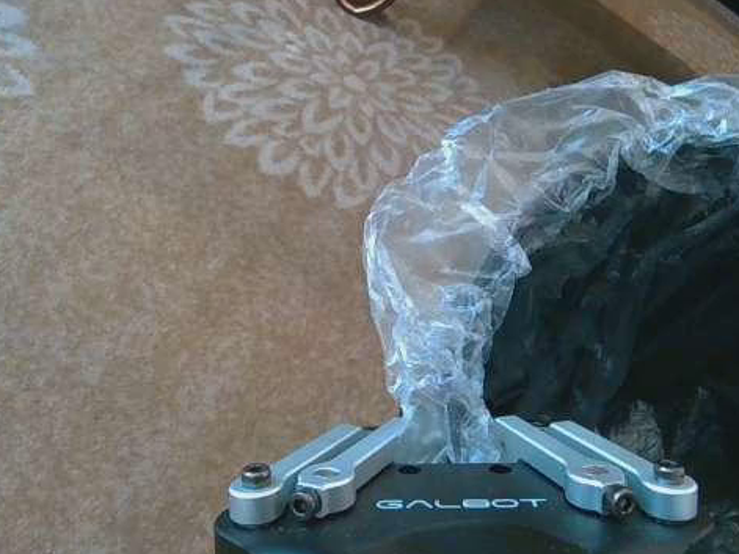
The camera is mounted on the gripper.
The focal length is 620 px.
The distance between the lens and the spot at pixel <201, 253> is 58.1 cm.
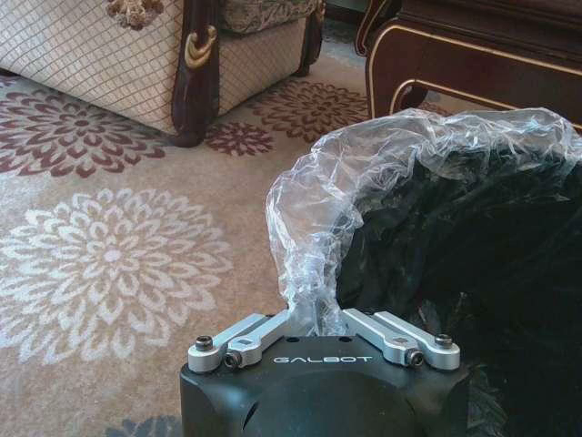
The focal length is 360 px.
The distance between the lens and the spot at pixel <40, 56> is 102.3 cm.
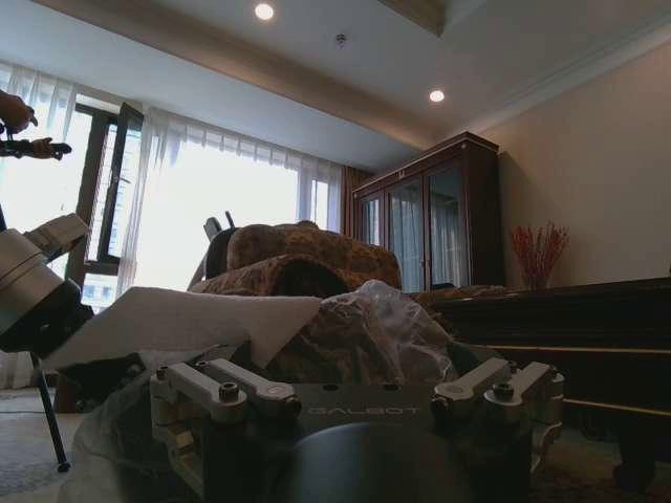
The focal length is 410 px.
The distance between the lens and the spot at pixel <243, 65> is 323.9 cm.
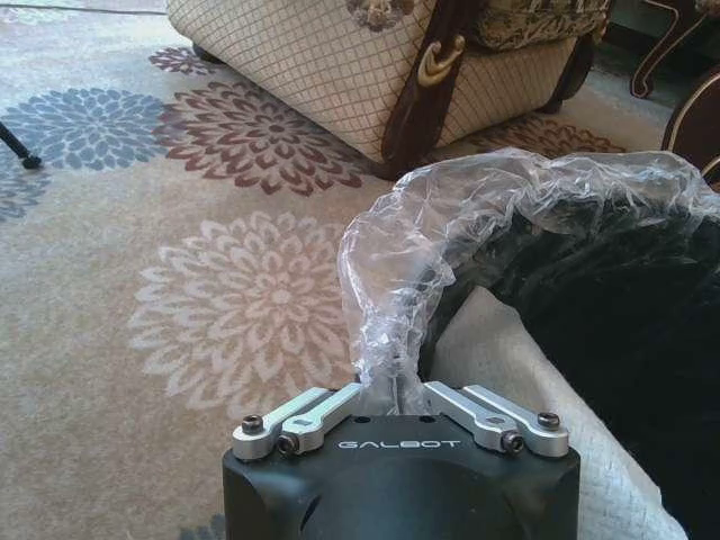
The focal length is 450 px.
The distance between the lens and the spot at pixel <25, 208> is 78.3 cm.
